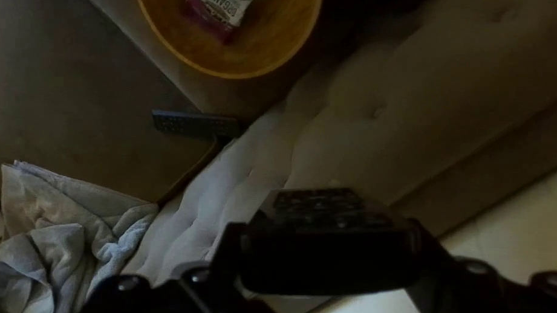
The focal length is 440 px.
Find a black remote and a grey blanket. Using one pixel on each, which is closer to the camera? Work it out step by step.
Black remote: at (193, 125), depth ~ 88.3 cm
Grey blanket: at (77, 225), depth ~ 101.1 cm
Compare the depths: 88.3 < 101.1
Closer to the camera: black remote
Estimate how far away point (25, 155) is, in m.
1.013
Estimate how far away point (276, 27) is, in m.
0.701
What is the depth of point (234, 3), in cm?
69.0
